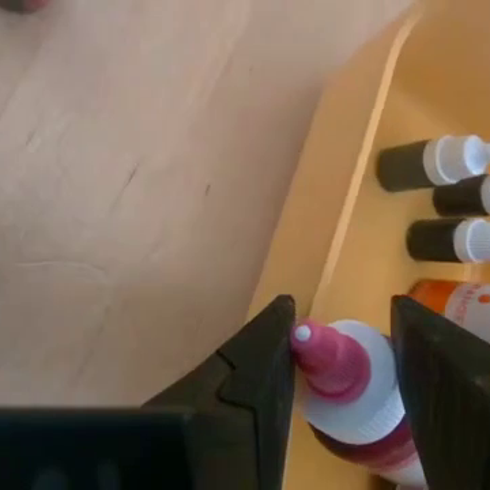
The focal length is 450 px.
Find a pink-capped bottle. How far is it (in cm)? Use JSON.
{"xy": [342, 351], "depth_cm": 8.8}
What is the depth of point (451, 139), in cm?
15.7
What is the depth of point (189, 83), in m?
0.145
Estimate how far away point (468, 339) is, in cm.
7.9
